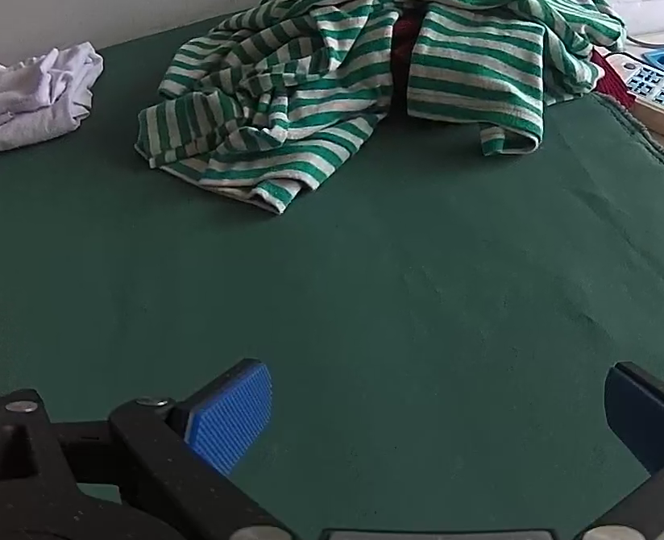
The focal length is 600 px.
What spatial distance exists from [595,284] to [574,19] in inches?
9.79

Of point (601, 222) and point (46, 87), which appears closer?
point (601, 222)

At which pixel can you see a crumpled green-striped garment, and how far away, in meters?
(356, 81), 0.460 meters

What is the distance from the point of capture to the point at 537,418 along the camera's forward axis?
0.293 m

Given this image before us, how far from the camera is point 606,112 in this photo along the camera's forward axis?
451 mm

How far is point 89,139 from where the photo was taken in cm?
52.6

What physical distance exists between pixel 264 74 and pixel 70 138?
22.2cm

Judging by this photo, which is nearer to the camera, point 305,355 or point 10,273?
point 305,355

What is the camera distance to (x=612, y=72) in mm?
596

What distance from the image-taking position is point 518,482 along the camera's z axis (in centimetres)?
27.3

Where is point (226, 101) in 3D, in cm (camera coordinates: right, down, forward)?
(-8.7, -13.2, 46.1)

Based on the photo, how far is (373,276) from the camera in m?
0.374

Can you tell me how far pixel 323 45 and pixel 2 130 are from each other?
0.337 m

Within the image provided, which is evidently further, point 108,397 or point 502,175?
point 502,175

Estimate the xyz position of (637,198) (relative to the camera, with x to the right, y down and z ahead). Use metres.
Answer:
(0.215, -0.049, 0.383)

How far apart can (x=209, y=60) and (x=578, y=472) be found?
0.433 metres

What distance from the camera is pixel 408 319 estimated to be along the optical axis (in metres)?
0.348

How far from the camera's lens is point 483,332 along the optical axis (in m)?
0.334
